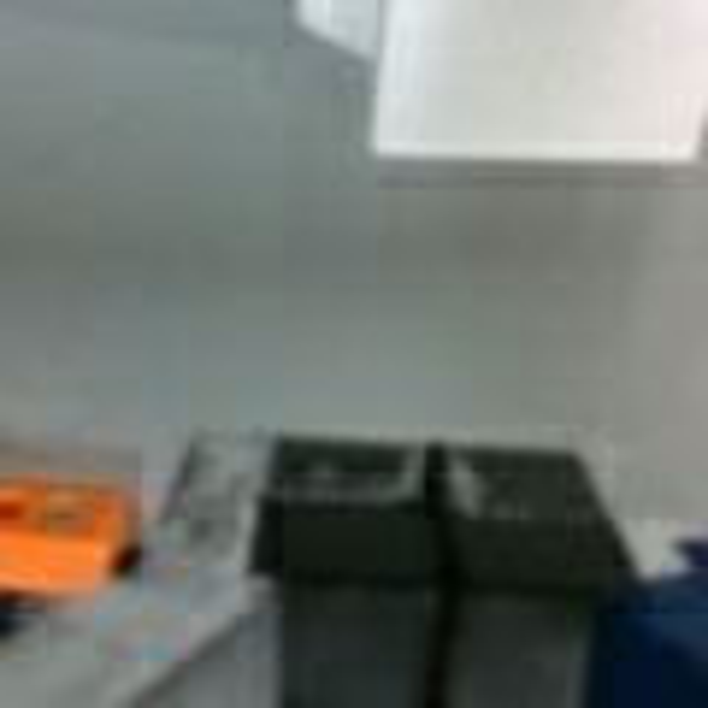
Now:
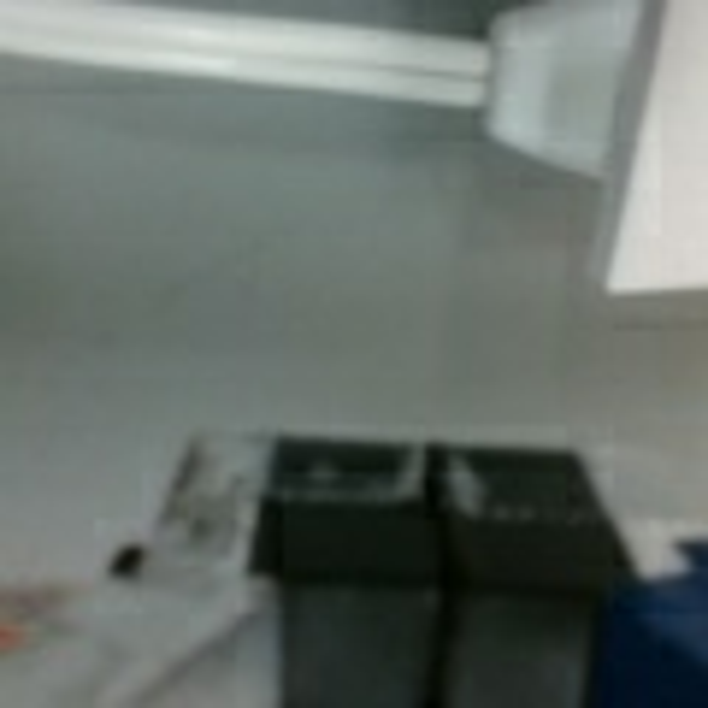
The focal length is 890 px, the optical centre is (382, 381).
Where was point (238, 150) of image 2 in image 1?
[98, 31]
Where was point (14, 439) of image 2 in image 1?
out of view
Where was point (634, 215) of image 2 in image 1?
[392, 90]
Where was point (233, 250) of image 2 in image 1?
[96, 124]
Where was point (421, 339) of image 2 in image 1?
[265, 218]
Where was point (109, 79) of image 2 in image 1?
out of view
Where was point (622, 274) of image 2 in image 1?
[385, 141]
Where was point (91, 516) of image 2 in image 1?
out of view
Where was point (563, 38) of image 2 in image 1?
out of view
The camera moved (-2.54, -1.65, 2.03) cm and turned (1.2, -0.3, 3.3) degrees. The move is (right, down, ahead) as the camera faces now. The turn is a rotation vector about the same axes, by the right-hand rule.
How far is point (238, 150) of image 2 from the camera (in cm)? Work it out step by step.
Match in image 1: (98, 31)
Lens distortion: small
Without the rotation = (98, 31) rotated by (-1.2, 0.3, -3.3) degrees = (86, 69)
Parallax in x = 86 - 238 = -152 px
Pixels from centre = 86 - 382 = -296 px
Depth = (focal length * move right - pixels from centre * move ahead) / parallax = (890 * (-2.54) - (-296) * 2.03) / (-152) = (-2260.6 - (-600.88)) / (-152) = -1659.72 / (-152) = 10.9 cm
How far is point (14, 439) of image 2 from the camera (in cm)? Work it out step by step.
Match in image 1: out of view, so can't triangulate
Depth ≈ 13.5 cm
